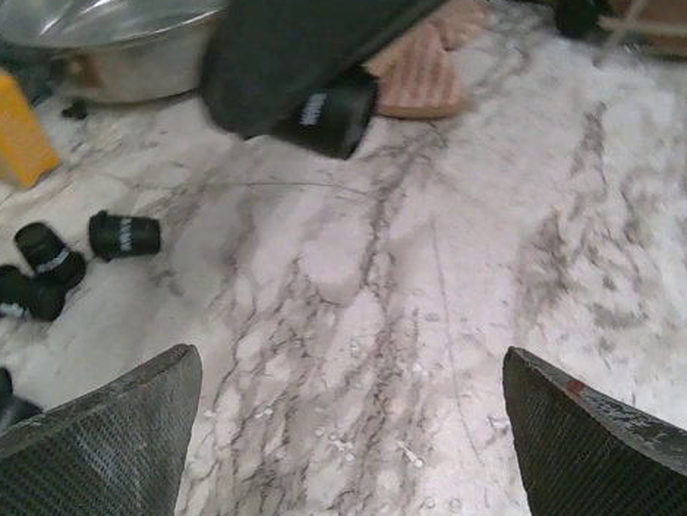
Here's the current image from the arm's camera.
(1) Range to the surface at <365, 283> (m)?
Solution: 0.372 m
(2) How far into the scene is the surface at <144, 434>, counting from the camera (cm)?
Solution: 11.1 cm
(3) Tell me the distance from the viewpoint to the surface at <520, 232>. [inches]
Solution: 15.3 in
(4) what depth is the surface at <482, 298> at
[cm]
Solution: 35.4 cm
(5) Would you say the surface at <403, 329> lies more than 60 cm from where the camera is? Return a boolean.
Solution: false
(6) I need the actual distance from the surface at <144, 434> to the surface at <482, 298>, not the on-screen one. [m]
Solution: 0.274 m
